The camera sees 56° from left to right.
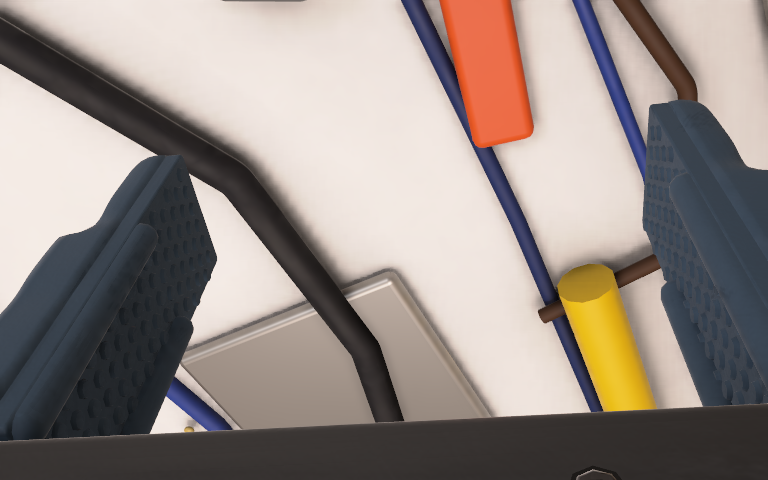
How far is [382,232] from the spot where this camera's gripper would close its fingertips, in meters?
0.303

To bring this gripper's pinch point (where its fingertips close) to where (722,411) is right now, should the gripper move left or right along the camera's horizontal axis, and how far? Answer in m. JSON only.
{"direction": "right", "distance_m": 0.024}

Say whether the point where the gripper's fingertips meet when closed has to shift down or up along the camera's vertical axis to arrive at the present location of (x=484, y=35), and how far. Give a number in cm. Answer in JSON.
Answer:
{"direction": "up", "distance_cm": 9.3}

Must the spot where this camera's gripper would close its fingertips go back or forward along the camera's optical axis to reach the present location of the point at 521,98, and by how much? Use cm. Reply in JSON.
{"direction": "forward", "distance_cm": 23.3}

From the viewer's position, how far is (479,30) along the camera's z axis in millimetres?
366

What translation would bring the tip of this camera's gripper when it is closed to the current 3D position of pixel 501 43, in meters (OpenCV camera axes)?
(0.054, -0.090, 0.216)

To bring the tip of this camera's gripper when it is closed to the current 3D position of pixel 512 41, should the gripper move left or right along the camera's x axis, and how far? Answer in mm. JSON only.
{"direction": "right", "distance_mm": 60}

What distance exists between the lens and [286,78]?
0.400 m

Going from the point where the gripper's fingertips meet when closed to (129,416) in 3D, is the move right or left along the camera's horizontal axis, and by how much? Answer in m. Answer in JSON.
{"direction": "left", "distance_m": 0.049}

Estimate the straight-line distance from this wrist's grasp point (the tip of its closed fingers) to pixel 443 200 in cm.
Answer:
28.8

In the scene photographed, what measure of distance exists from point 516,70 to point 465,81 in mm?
27

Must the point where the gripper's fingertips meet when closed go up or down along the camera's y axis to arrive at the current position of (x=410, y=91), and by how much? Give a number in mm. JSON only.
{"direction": "up", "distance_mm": 72}

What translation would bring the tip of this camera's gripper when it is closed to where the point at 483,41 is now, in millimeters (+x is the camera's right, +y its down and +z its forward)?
(45, -91, 216)

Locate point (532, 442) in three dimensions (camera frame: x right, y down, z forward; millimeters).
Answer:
(13, 18, 64)

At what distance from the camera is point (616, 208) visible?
434 mm

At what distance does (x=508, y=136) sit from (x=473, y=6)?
0.075m

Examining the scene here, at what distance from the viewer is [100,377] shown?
0.367 feet

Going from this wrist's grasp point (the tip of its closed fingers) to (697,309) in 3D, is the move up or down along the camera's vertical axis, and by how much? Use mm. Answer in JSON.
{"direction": "down", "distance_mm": 22}

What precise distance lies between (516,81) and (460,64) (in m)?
0.031

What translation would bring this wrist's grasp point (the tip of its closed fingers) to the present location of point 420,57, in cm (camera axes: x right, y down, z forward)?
(1.3, -8.8, 23.5)
